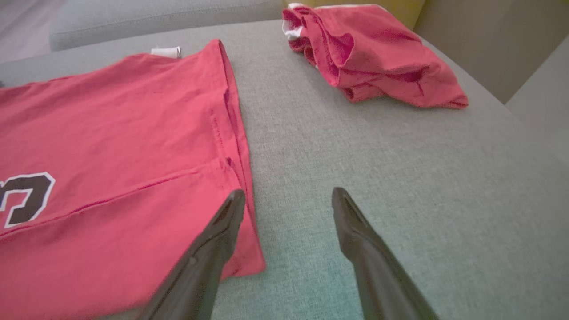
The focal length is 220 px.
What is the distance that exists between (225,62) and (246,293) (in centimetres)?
22.5

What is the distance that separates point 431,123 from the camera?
20.4cm

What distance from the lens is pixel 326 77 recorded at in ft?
0.64

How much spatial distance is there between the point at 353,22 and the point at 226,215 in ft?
0.75

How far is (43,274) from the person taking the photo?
0.12m

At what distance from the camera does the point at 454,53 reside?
1.579ft

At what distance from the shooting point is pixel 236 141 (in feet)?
0.57

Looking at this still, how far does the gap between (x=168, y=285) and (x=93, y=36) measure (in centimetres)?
62.1

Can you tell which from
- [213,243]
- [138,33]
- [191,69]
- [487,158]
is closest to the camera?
[213,243]

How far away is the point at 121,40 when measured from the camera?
296 mm

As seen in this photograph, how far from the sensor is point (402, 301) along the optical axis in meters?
0.06

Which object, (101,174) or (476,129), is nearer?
(101,174)

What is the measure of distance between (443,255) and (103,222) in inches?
8.79

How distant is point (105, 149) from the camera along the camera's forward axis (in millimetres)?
171

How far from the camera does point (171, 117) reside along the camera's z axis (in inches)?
7.54

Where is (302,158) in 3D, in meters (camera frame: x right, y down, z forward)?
(0.015, -0.015, 0.175)

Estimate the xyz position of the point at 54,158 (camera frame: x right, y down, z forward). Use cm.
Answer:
(-18.2, -1.5, 16.5)

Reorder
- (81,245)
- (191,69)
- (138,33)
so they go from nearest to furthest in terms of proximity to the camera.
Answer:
(81,245) < (191,69) < (138,33)

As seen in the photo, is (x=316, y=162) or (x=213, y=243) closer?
(x=213, y=243)

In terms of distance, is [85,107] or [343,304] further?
[85,107]

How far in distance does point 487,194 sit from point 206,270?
21.1 centimetres

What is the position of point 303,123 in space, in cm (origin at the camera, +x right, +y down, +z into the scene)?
(1.7, -4.8, 19.5)

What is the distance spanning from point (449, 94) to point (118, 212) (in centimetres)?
29.5
